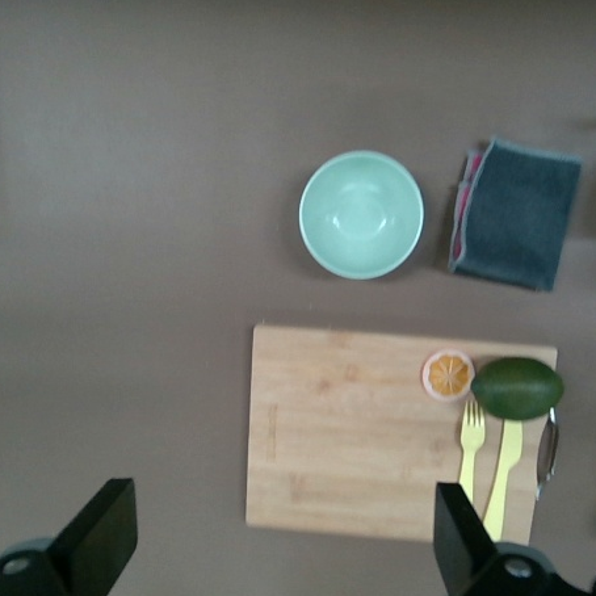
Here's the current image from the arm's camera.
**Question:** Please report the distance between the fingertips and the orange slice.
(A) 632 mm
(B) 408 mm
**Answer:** (B) 408 mm

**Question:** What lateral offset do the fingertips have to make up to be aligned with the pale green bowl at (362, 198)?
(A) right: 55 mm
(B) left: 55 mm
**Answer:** (A) right: 55 mm

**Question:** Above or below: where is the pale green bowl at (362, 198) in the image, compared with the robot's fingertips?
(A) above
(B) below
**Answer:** (A) above

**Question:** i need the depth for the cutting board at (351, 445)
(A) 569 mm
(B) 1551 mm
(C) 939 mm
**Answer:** (A) 569 mm

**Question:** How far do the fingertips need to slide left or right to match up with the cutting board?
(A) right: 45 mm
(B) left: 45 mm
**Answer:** (A) right: 45 mm

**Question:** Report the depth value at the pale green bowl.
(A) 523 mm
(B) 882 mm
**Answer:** (A) 523 mm

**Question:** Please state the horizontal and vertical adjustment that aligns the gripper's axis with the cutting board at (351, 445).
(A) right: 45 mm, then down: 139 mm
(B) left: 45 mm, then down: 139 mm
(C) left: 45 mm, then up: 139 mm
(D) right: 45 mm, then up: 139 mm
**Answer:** (A) right: 45 mm, then down: 139 mm

